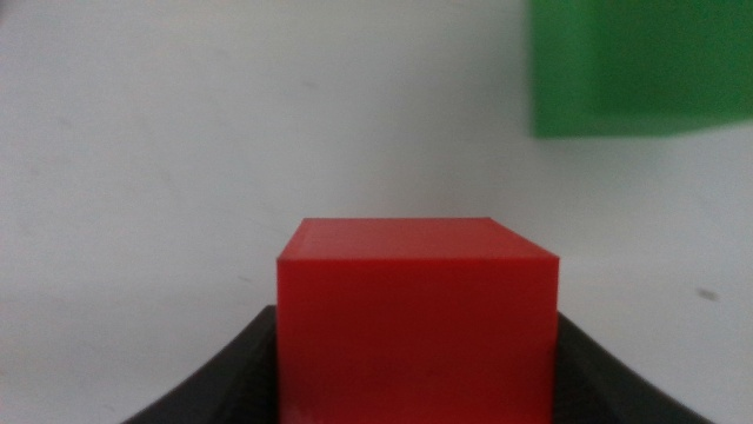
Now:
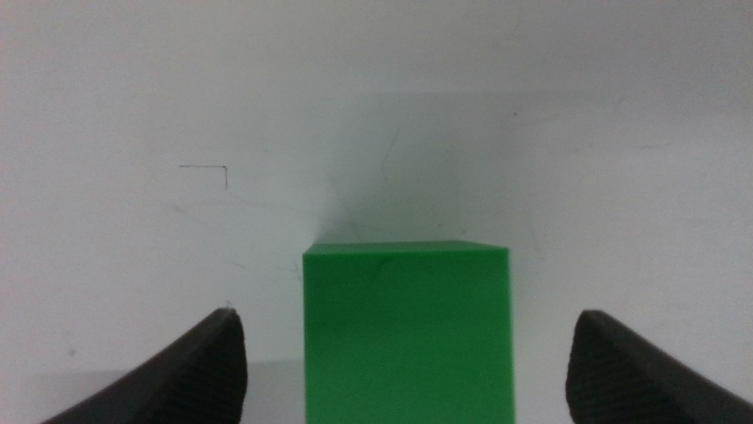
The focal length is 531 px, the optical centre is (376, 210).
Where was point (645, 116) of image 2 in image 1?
out of view
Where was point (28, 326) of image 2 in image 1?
[279, 67]
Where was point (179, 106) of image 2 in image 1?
out of view
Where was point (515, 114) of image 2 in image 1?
out of view
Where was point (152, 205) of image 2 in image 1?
out of view
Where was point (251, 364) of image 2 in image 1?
[475, 111]
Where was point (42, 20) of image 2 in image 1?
out of view
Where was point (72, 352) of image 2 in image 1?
[317, 93]
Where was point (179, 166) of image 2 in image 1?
out of view
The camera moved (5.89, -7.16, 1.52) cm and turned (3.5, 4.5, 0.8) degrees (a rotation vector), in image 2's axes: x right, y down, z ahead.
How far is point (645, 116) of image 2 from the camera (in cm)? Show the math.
In image 1: out of view, so can't triangulate
Depth by eye ≈ 18.2 cm
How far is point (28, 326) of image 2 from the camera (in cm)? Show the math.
In image 1: (279, 67)
Lens distortion: small
Corrected for the turn = (279, 67) rotated by (-3.5, -4.5, -0.8) degrees = (235, 101)
Disparity in y = 101 − 326 = -225 px
Pixels from centre = 101 − 210 = -109 px
Depth = (focal length × move down − pixels from centre × move ahead) ÷ disparity = (531 × (-7.16) − (-109) × 1.52) ÷ (-225) = (-3801.96 − (-165.68)) ÷ (-225) = -3636.28 ÷ (-225) = 16.2 cm
